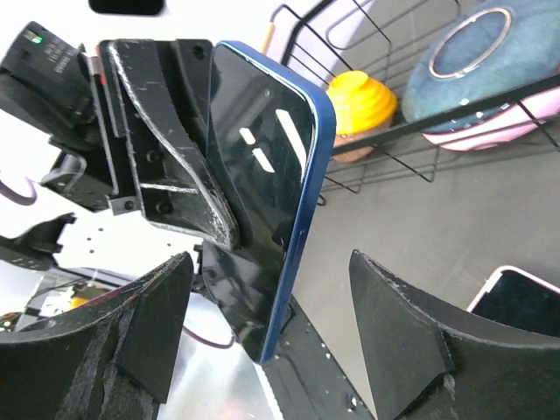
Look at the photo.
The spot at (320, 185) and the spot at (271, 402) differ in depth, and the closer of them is the spot at (320, 185).
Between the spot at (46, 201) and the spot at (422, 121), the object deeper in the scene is the spot at (46, 201).
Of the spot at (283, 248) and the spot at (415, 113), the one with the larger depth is the spot at (415, 113).
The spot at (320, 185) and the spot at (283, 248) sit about 3.1 cm from each other.
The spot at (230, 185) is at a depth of 14.8 cm.
